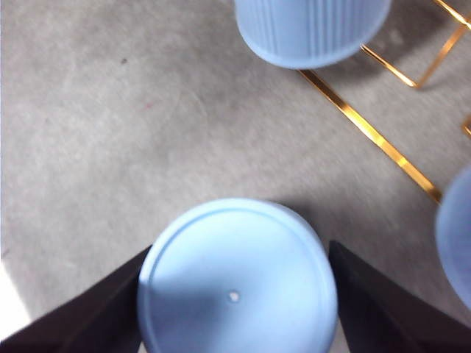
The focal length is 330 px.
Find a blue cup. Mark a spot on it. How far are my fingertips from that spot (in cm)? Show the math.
Where the fingertips would meet: pixel (243, 255), depth ≈ 12.3 cm
Blue cup: pixel (291, 33), depth ≈ 14.3 cm
Ahead = object depth - fingertip depth = 14.3 - 12.3 = 2.0 cm
Right of the fingertips ≈ 2.1 cm
Down from the fingertips ≈ -9.1 cm
Distance = √(ahead² + right² + down²) = √(2.0² + 2.1² + (-9.1)²) = 9.6 cm
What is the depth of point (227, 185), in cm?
21.1
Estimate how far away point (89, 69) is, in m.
0.248
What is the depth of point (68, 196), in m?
0.229
